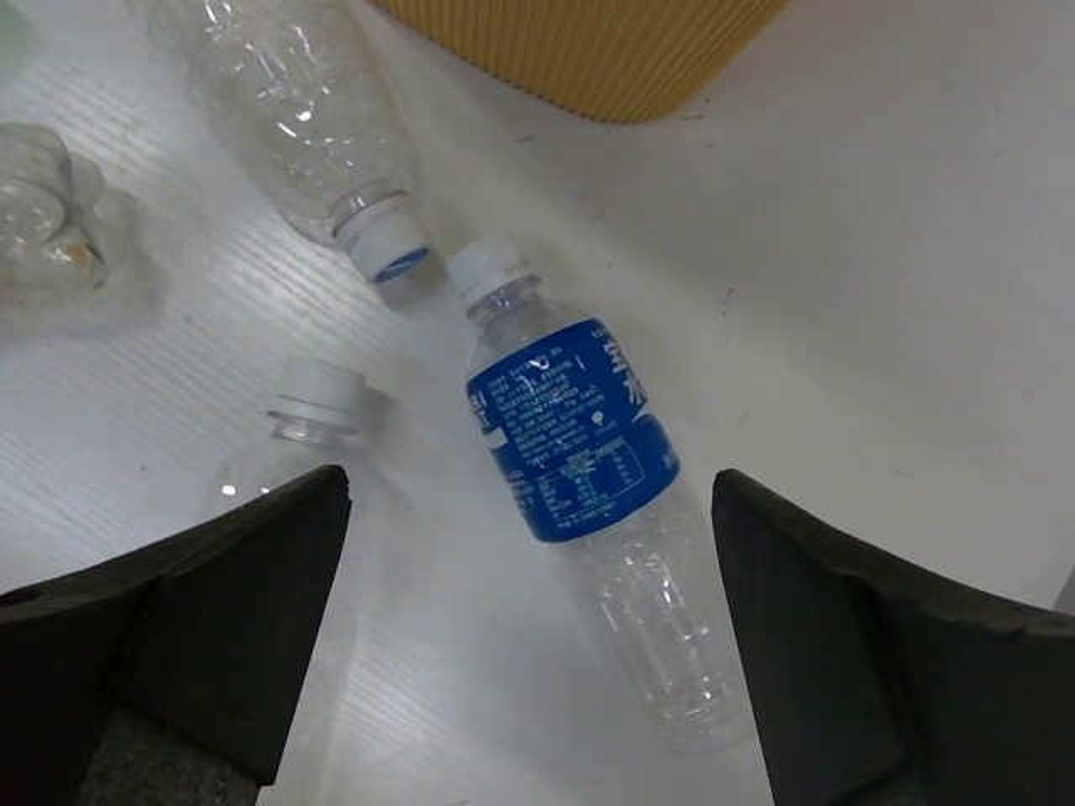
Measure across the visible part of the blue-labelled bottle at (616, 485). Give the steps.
Physical size: about 5.9 cm
Edge pixels: (531, 528), (675, 456)
Size in pixels = sqrt((675 - 531)^2 + (528 - 456)^2) = 161 px
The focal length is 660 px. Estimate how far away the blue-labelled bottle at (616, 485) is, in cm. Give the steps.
Distance from the camera = focal length * physical size / size in pixels = 660 * 5.9 / 161 = 24.2 cm
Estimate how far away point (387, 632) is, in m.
0.276
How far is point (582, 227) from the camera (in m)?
0.293
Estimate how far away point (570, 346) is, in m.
0.231
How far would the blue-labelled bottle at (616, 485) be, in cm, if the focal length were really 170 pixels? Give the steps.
Distance from the camera = focal length * physical size / size in pixels = 170 * 5.9 / 161 = 6.2 cm
